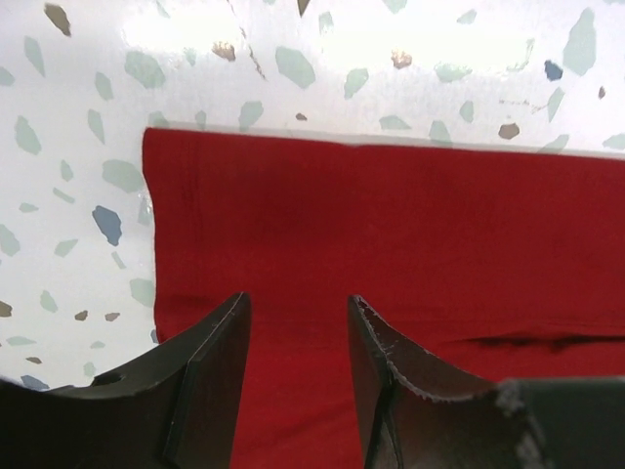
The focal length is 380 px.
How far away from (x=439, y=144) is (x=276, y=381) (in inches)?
6.50

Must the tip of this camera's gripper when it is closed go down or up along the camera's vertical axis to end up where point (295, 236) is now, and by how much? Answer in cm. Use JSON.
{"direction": "up", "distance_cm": 2.5}

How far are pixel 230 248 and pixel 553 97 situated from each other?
0.176m

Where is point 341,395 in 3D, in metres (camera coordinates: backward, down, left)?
(-0.241, 0.100, -0.014)

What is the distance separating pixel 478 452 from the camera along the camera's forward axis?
0.132ft

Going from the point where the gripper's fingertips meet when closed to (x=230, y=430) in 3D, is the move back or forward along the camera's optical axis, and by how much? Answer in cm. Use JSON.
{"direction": "back", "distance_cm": 3.7}

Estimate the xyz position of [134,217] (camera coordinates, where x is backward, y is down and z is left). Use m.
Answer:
(-0.192, -0.010, 0.094)

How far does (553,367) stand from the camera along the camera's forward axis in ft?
0.787

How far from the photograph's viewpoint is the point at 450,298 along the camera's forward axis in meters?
0.218

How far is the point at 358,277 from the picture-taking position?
21.0 centimetres

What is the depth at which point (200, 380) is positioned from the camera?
3.19 inches

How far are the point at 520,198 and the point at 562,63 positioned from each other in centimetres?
6.5

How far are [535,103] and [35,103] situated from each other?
0.232m

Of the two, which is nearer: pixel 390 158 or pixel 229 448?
pixel 229 448

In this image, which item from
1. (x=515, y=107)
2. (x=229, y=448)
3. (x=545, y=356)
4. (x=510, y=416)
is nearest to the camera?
(x=510, y=416)

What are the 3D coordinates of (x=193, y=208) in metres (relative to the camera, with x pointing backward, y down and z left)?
(-0.189, -0.014, 0.062)

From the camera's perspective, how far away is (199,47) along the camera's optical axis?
0.164 m

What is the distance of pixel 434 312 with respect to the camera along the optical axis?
0.724 feet

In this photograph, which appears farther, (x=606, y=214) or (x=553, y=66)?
(x=606, y=214)

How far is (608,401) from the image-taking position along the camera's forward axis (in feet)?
0.107

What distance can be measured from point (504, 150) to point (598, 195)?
5.7 cm

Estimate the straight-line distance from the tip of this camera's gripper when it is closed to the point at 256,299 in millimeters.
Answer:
69

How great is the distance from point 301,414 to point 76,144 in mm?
201

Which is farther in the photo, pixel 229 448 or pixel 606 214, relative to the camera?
pixel 606 214

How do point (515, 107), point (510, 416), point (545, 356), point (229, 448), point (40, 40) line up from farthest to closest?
point (545, 356)
point (515, 107)
point (40, 40)
point (229, 448)
point (510, 416)

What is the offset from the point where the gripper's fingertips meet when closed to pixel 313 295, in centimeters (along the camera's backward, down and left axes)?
(-6.5, 0.8, -0.5)

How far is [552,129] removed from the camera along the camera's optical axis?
0.187 meters
